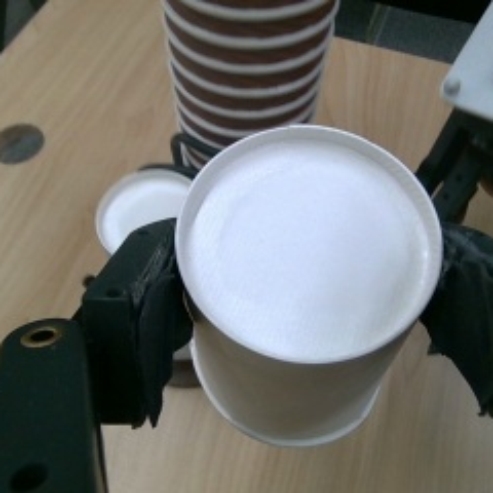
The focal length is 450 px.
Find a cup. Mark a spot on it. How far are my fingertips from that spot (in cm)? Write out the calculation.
Where the fingertips would meet: at (298, 254), depth ≈ 11.2 cm
Cup: at (309, 226), depth ≈ 9.6 cm
Forward = object depth - fingertip depth = 9.6 - 11.2 = -1.6 cm
Right of the fingertips ≈ 0.1 cm
Down from the fingertips ≈ -0.6 cm
Distance = √(forward² + right² + down²) = √((-1.6)² + 0.1² + (-0.6)²) = 1.7 cm
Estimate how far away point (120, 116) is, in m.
0.438
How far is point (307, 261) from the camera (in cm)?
9.2
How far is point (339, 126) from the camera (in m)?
0.436
